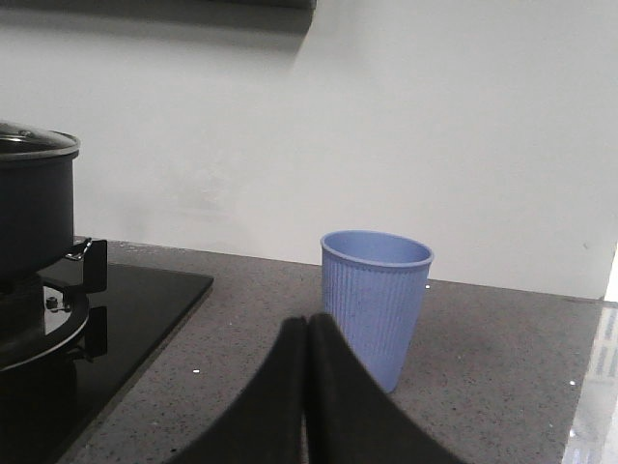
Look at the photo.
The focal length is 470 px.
**Quick one: depth of the spot at pixel (195, 128)? No need to be exact. Answer in a sentence.**
From the viewpoint of this photo, the spot at pixel (195, 128) is 23 inches away.

**Would you say the spot at pixel (346, 421) or the spot at pixel (374, 193) is farther from the camera? Answer in a sentence.**
Of the pair the spot at pixel (346, 421) and the spot at pixel (374, 193), the one farther out is the spot at pixel (374, 193).

**Let me know the depth of the spot at pixel (542, 221). No need to be exact. Answer in a sentence.**
Along the camera's viewing axis, the spot at pixel (542, 221) is 23 inches out.

**depth from camera for the spot at pixel (178, 251)
No need to be exact. Answer in a sentence.**
The scene depth at the spot at pixel (178, 251) is 24 inches.

